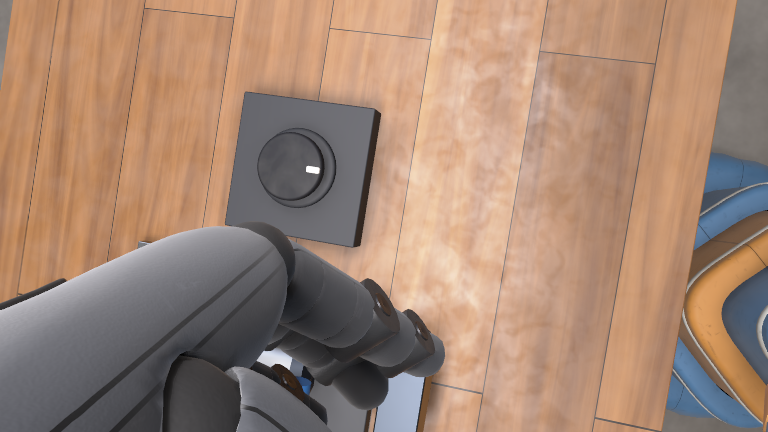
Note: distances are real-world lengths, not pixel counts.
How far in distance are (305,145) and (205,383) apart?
28.34 inches

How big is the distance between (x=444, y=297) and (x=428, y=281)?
0.096 feet

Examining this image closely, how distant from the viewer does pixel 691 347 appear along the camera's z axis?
40.08 inches

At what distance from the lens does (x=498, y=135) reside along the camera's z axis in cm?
82.0

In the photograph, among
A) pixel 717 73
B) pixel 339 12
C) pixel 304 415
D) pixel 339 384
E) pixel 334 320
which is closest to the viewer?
pixel 304 415

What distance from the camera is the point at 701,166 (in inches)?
30.42

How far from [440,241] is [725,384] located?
49.2 centimetres

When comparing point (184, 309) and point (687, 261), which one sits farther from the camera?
point (687, 261)

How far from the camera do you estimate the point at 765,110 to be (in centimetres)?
146.9

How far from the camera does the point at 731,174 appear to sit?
1301mm

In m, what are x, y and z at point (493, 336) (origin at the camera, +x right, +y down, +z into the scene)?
(0.141, 0.155, 0.821)

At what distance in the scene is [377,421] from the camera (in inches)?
28.68

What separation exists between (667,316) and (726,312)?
15.7 centimetres

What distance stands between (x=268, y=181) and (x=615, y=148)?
434 millimetres

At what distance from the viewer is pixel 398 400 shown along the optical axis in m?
0.72

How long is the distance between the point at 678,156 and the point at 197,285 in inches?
30.96

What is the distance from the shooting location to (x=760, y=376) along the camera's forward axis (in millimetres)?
883

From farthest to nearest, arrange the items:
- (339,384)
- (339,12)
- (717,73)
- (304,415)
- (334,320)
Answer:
(339,12) → (717,73) → (339,384) → (334,320) → (304,415)

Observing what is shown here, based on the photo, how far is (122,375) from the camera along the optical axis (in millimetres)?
74

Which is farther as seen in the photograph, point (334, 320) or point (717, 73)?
point (717, 73)

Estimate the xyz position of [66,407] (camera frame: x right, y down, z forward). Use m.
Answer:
(-0.033, 0.020, 0.066)

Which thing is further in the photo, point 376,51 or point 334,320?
point 376,51

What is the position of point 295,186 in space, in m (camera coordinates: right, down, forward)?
(-0.110, -0.037, 0.795)
